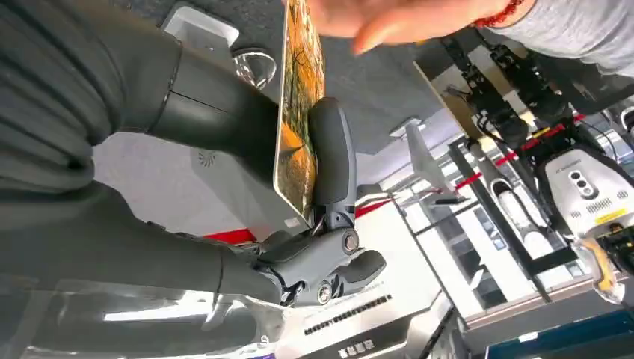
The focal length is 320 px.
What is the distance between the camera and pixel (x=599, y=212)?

1.38 m

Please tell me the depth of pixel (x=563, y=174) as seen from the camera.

1.45 m

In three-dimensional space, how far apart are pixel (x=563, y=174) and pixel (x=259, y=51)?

1.49 m

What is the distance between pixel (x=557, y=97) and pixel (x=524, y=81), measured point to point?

0.20 m

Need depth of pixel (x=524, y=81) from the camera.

1.59 m

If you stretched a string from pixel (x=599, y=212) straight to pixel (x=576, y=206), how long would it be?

0.08 m

